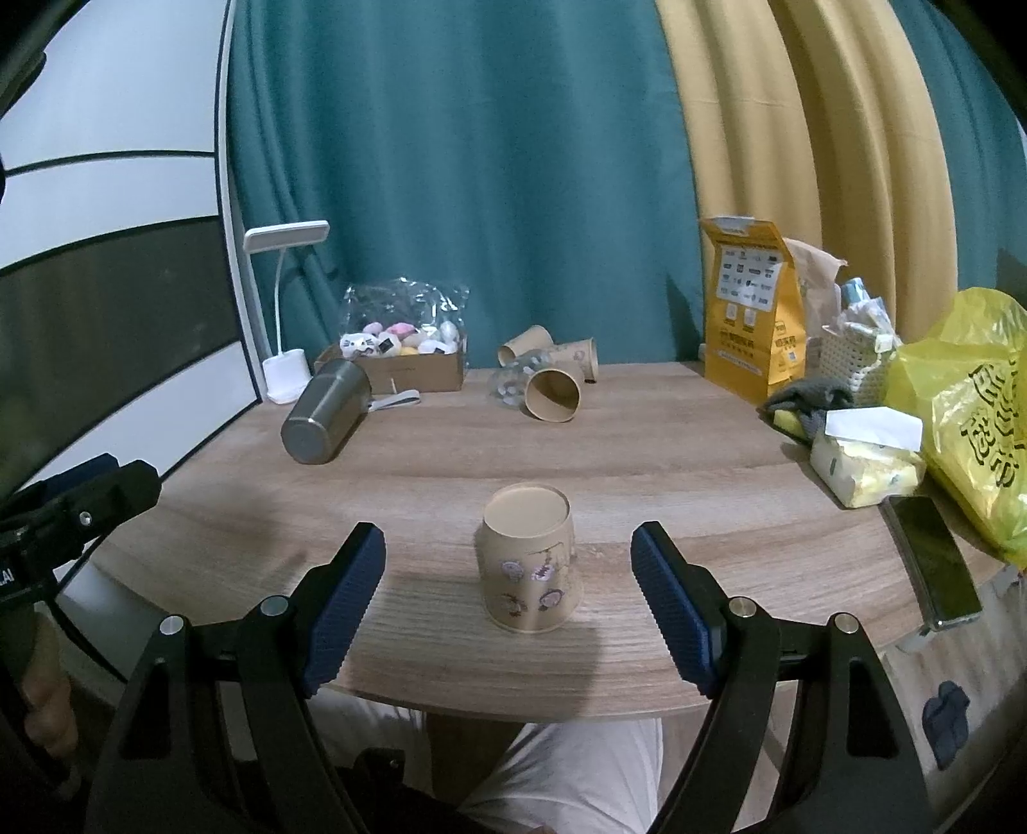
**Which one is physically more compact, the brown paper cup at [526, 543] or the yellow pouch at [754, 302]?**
The brown paper cup.

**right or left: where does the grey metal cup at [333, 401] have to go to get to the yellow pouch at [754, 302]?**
Right.

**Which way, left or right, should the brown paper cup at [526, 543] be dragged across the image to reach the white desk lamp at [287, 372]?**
Left.

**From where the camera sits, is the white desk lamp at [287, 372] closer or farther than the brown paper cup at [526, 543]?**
Farther.

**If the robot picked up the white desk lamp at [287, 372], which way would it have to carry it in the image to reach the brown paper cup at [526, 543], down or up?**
Down.

